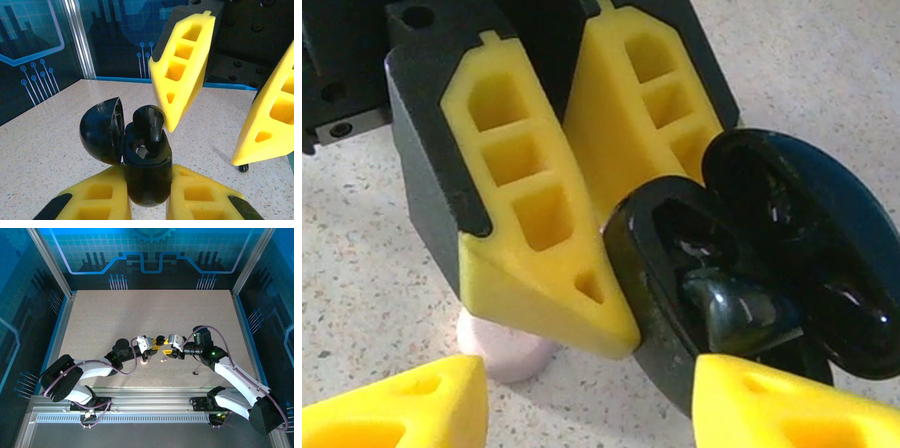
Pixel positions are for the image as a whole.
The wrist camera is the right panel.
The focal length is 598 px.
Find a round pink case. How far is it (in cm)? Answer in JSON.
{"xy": [503, 348], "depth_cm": 28.1}
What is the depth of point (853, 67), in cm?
53.3
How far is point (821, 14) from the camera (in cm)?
58.2
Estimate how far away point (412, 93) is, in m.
0.105
